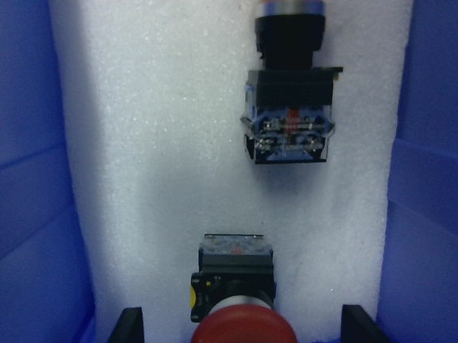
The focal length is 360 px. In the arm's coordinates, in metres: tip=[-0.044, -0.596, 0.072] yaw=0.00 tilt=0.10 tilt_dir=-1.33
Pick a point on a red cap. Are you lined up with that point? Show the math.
Red cap: at (243, 340)
Going straight down, the gripper lands at: (240, 319)
Error right in the image ≈ -0.002 m
Error up in the image ≈ 0.013 m (measured in the arm's xy plane; from this camera angle, the point appears below the landing spot)
Image right, in the arm's axes = (cos(yaw), sin(yaw)) = (cos(0.00), sin(0.00)) = (1.000, 0.000)
Image up, in the arm's axes = (-sin(yaw), cos(yaw)) = (0.000, 1.000)
Move = error right × image right + error up × image up = -0.002 × (1.000, 0.000) + 0.013 × (0.000, 1.000) = (-0.002, 0.013) m
Target = tip + move = (-0.044, -0.596) + (-0.002, 0.013) = (-0.046, -0.583) m
Length of the move = √((-0.002)² + 0.013²) = 0.013 m
Lined up (within 0.02 m)? 0.013 < 0.02, so yes
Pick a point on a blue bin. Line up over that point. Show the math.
Blue bin: at (26, 297)
Going straight down, the gripper lands at: (240, 319)
Error right in the image ≈ -0.088 m
Error up in the image ≈ 0.017 m
Image right, in the arm's axes = (cos(yaw), sin(yaw)) = (cos(0.00), sin(0.00)) = (1.000, 0.000)
Image up, in the arm's axes = (-sin(yaw), cos(yaw)) = (0.000, 1.000)
Move = error right × image right + error up × image up = -0.088 × (1.000, 0.000) + 0.017 × (0.000, 1.000) = (-0.088, 0.017) m
Target = tip + move = (-0.044, -0.596) + (-0.088, 0.017) = (-0.132, -0.579) m
Length of the move = √((-0.088)² + 0.017²) = 0.090 m
Lined up before moving (within 0.02 m)? 0.090 ≥ 0.02, so no
